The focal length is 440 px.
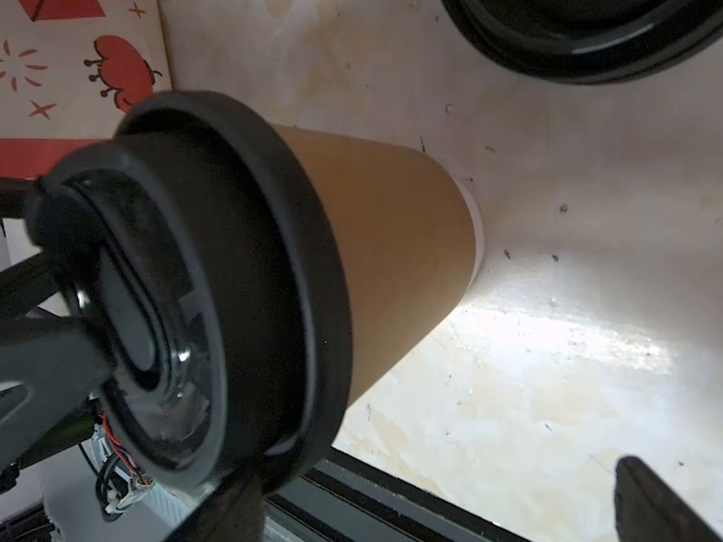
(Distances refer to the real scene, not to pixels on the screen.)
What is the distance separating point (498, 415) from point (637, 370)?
0.058 metres

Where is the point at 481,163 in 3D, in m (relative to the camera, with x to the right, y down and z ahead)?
(0.044, -0.037, 0.152)

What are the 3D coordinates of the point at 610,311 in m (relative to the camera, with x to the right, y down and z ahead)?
(0.080, 0.012, 0.130)

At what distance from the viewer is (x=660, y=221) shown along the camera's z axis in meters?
0.114

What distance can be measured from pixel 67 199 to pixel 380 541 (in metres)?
0.204

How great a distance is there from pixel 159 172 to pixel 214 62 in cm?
19.3

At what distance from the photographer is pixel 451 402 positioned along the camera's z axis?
0.605 feet

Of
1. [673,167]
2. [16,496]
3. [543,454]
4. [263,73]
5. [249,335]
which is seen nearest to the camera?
[249,335]

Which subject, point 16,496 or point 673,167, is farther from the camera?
point 16,496

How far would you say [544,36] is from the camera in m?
0.100

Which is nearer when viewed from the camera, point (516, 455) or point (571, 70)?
point (571, 70)

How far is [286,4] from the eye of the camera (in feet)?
0.668

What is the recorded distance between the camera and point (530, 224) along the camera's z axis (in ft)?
0.471

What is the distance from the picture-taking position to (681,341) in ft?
0.385

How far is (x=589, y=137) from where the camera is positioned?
0.405ft

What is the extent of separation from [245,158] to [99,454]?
519 millimetres

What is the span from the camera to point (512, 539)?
177mm
